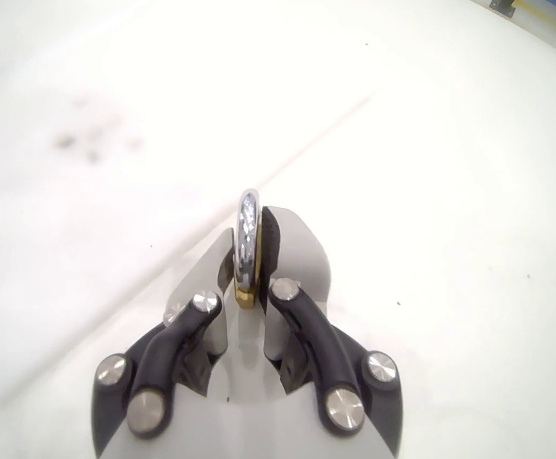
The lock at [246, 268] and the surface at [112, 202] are 11.0 centimeters apart.
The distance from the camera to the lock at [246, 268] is 9.4 centimeters.
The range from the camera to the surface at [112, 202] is 15.0 centimeters.
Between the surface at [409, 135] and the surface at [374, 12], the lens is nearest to the surface at [409, 135].
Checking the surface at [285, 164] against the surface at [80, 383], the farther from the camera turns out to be the surface at [285, 164].
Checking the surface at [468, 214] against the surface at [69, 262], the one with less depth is the surface at [69, 262].
